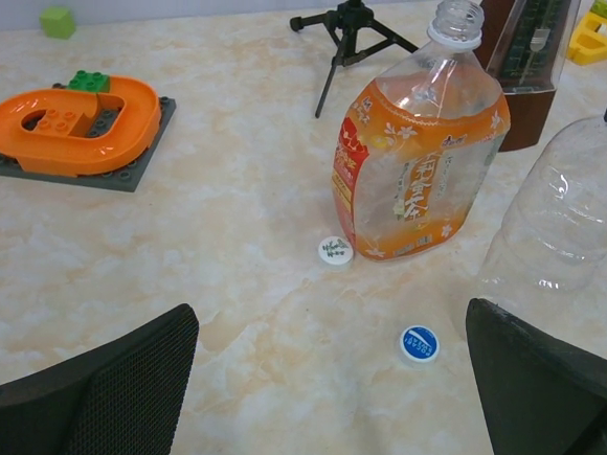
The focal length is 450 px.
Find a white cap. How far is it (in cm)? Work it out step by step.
Position in the image: (336, 250)
Endpoints: (318, 252), (353, 252)
Size in the image = 353 - 318 = 35 px
Real size ~ 2.8 cm
Distance = focal length * real size / size in the image = 450 * 2.8 / 35 = 36.0 cm
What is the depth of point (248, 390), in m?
0.310
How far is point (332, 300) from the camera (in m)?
0.357
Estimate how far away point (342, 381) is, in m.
0.319
